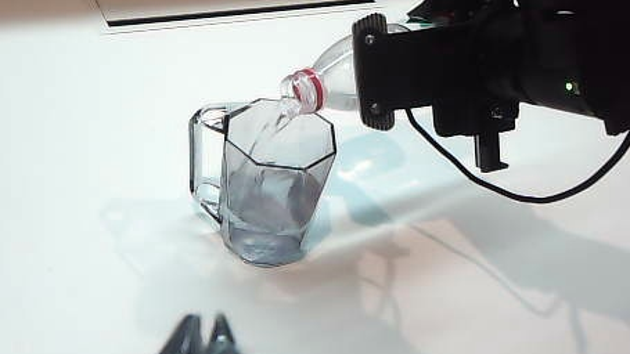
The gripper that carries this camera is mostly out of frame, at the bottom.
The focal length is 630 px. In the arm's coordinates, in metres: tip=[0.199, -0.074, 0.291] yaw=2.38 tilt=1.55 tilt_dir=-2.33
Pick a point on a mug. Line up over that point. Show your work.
Mug: pixel (276, 185)
Going straight down, the gripper lands: below the picture
Error right in the picture: about 0.028 m
Error up in the picture: about 0.266 m
Picture right, in the arm's axes = (cos(yaw), sin(yaw)) = (cos(2.38), sin(2.38)) = (-0.724, 0.690)
Picture up, in the arm's axes = (-sin(yaw), cos(yaw)) = (-0.690, -0.724)
Move = error right * picture right + error up * picture up = 0.028 * (-0.724, 0.690) + 0.266 * (-0.690, -0.724) = (-0.204, -0.173) m
New position = tip + move = (0.199, -0.074) + (-0.204, -0.173) = (-0.005, -0.247) m
Length of the move = sqrt((-0.204)^2 + (-0.173)^2) = 0.267 m
Lined up to begin with (within 0.02 m)? 0.267 >= 0.02, so no
